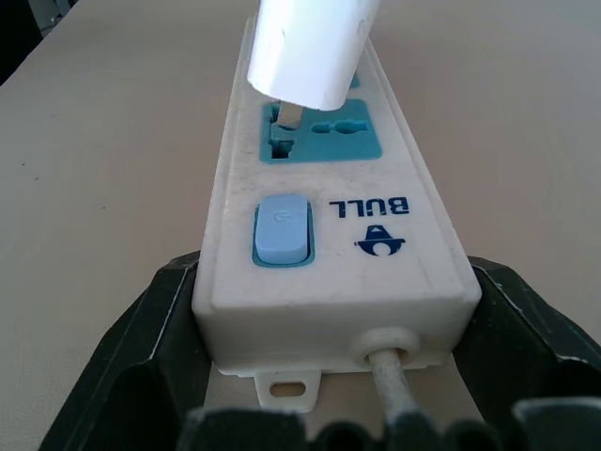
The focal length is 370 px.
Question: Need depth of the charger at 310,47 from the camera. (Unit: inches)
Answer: The charger at 310,47 has a depth from the camera of 3.0 inches.

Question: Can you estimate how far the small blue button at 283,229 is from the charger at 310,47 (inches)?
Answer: The estimated distance from the small blue button at 283,229 to the charger at 310,47 is 1.5 inches.

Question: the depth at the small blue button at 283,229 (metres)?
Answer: Seen from the camera, the small blue button at 283,229 lies at a depth of 0.076 metres.

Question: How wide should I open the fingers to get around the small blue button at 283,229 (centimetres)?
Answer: Measured across, the small blue button at 283,229 comes to 1.1 centimetres.

